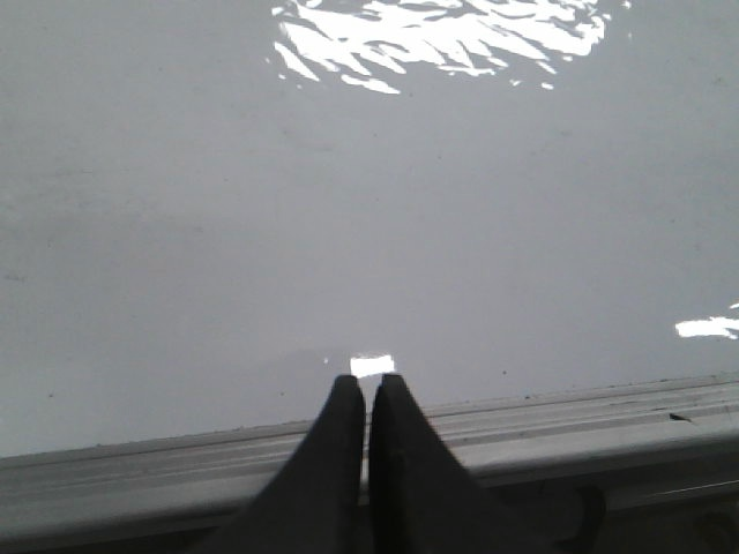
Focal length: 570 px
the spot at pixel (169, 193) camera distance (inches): 7.3
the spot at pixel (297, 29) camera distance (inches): 8.1
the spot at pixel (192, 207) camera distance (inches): 7.3
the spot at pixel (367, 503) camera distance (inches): 4.1
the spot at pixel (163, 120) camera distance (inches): 7.6
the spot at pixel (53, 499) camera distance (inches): 5.5
